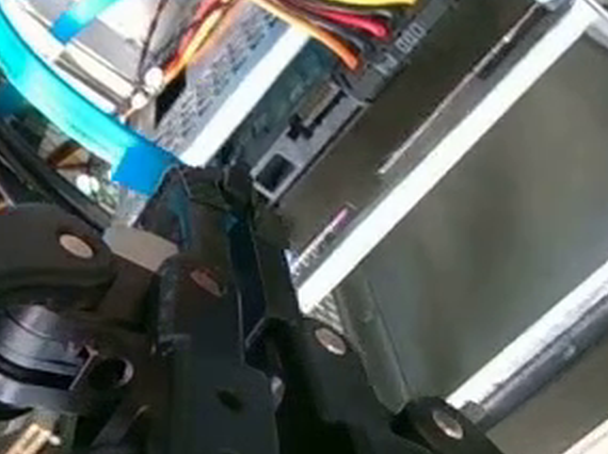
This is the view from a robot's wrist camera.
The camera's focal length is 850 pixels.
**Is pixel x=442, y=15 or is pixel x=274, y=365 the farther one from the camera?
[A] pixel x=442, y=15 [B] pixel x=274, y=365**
[A] pixel x=442, y=15

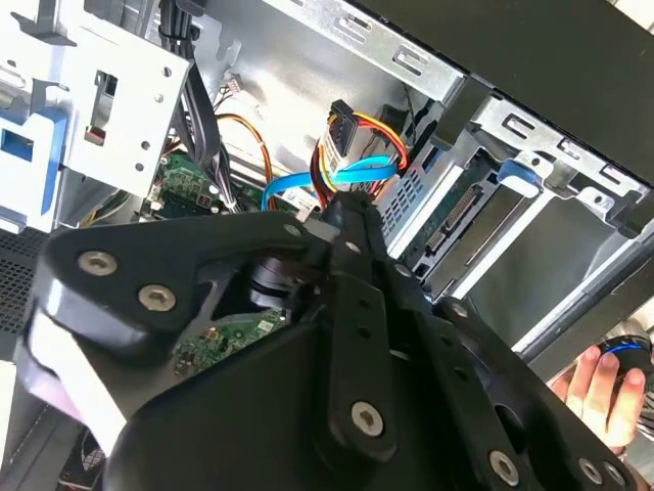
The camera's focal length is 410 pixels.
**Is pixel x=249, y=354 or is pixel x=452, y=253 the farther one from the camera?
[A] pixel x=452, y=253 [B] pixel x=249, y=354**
[A] pixel x=452, y=253

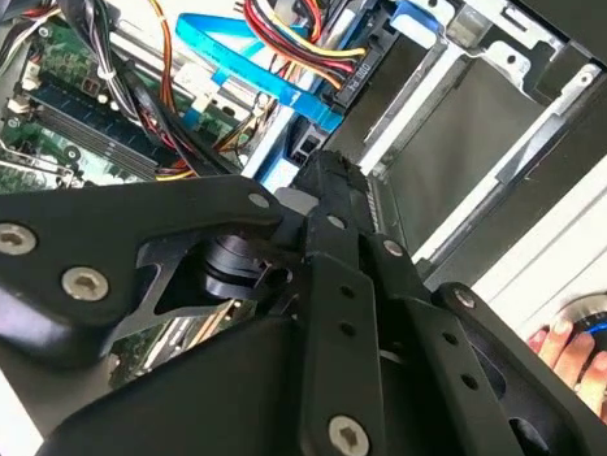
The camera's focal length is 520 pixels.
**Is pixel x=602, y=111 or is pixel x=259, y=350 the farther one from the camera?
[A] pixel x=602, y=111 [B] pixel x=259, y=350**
[A] pixel x=602, y=111

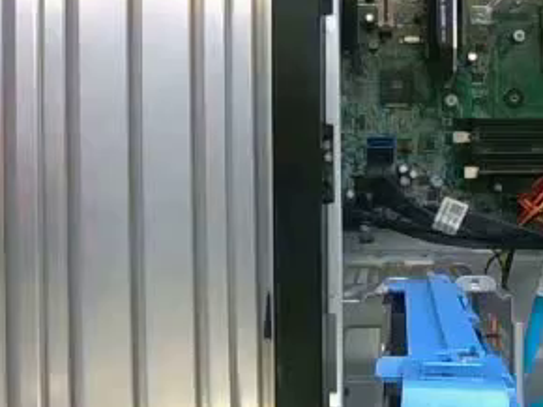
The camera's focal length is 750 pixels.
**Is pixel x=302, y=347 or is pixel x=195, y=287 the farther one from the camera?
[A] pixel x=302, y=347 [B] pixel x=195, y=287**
[B] pixel x=195, y=287

